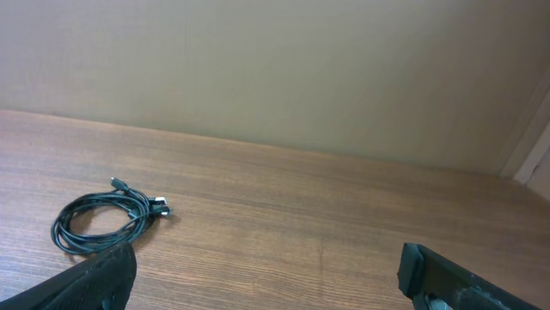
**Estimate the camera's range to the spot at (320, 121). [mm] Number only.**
618

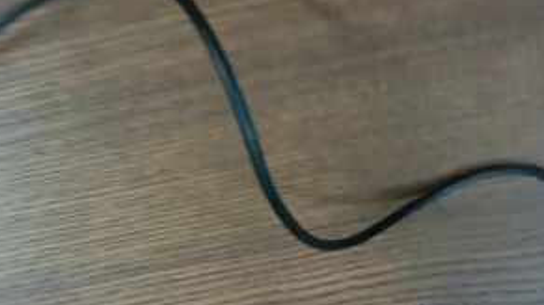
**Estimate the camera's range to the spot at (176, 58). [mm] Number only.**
207

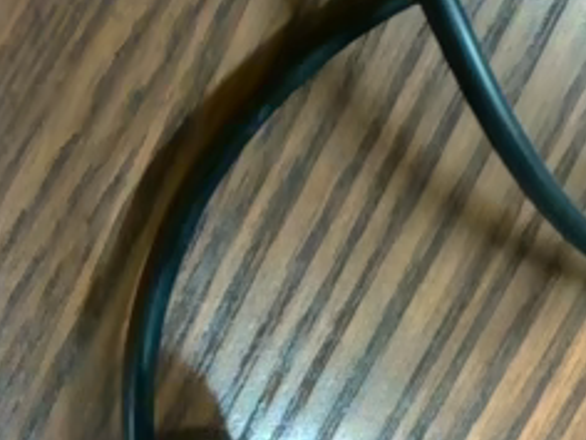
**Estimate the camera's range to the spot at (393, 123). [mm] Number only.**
89

